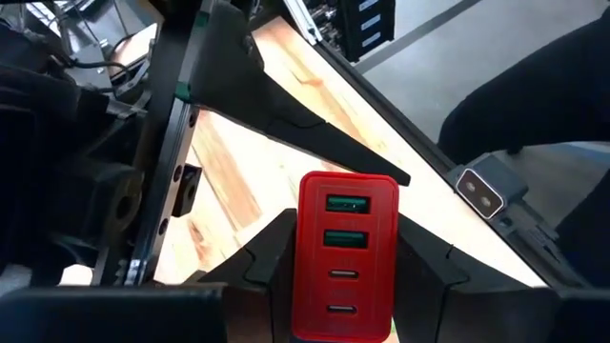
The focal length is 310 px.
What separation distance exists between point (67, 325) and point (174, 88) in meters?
0.085

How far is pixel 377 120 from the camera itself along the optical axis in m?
0.379

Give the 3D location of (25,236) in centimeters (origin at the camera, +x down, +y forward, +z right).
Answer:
(1.7, 8.5, -7.8)

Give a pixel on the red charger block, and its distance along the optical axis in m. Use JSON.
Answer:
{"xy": [348, 250], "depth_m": 0.084}

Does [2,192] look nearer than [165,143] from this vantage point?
Yes

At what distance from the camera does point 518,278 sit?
0.268m

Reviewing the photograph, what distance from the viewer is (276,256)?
7.2 centimetres

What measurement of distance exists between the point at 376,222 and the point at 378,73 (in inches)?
61.57

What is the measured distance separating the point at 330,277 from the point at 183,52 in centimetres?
8.7

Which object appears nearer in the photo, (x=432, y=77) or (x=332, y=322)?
(x=332, y=322)

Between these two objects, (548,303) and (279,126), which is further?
(279,126)

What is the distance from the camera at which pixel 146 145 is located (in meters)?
0.104

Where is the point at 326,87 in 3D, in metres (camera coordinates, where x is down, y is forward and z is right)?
(-0.119, 0.423, 0.026)

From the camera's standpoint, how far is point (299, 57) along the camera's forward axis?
1.518 feet

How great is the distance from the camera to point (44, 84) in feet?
0.273

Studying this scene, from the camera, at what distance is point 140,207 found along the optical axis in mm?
111

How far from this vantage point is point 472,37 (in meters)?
1.497

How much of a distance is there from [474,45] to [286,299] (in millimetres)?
1737
